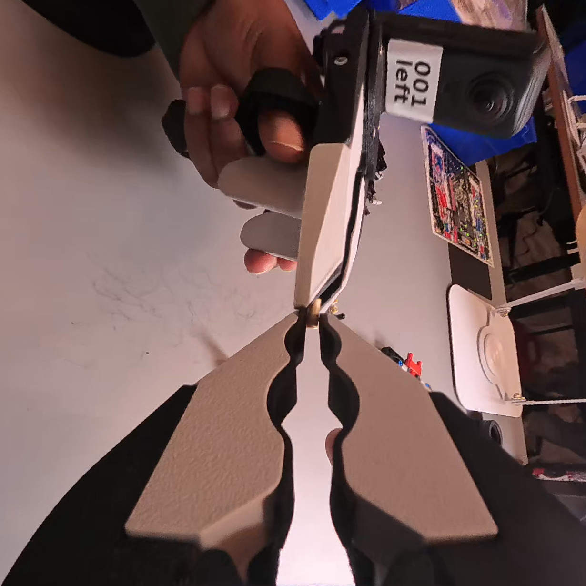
> Between the spot at pixel 259,309 and the spot at pixel 408,453, which is at greater depth?
The spot at pixel 259,309
> More than 10 cm between the camera and the spot at pixel 26,61? True or false?
True
> Range to the spot at pixel 235,123?
20.2 cm
> Which is at a greater distance from the camera, the spot at pixel 252,98 or the spot at pixel 388,63?
The spot at pixel 388,63
> camera to the spot at pixel 555,328 distance pls
220.6 cm
> How much is the distance from the spot at pixel 555,328 to the spot at pixel 252,98?
260.1 cm
